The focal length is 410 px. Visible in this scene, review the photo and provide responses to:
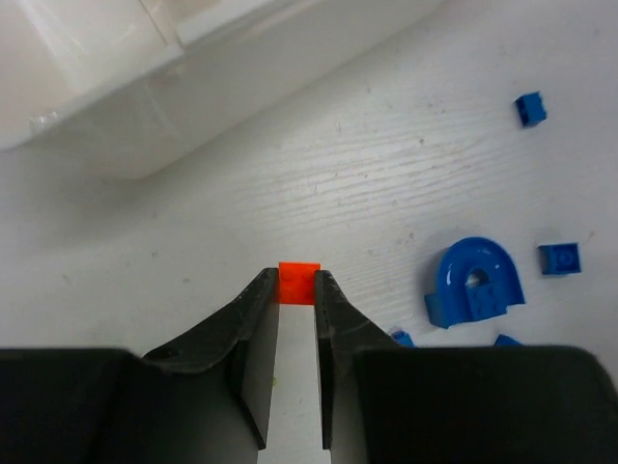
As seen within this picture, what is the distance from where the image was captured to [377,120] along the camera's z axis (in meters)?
0.21

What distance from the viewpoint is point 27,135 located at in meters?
0.11

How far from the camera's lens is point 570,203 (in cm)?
21.6

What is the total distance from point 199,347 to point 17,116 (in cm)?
19.0

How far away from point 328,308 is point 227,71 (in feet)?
0.30

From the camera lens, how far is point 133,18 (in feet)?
0.68

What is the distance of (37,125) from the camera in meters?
0.11

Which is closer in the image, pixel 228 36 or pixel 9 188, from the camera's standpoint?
pixel 228 36

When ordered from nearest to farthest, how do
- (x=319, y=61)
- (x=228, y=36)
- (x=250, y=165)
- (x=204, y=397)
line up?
(x=204, y=397) < (x=228, y=36) < (x=319, y=61) < (x=250, y=165)

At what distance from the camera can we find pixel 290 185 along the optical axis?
20.8 centimetres

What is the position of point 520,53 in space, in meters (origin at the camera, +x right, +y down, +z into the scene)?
(0.118, -0.100, 0.223)

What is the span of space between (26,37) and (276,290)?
0.19 metres

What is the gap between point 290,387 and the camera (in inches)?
7.82

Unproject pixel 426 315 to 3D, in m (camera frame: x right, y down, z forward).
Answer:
(0.060, 0.042, 0.206)

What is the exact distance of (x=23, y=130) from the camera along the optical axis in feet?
0.37

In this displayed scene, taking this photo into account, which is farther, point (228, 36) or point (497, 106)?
point (497, 106)

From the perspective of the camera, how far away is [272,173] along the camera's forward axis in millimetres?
208

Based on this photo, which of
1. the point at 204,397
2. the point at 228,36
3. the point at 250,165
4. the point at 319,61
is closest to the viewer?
the point at 204,397

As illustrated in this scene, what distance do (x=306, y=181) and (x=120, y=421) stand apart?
0.586ft

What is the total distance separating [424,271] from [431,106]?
8.9cm

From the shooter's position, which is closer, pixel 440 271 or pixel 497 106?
pixel 440 271

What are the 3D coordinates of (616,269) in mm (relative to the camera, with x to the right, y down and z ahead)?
(167, 20, 214)

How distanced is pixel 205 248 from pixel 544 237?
179mm
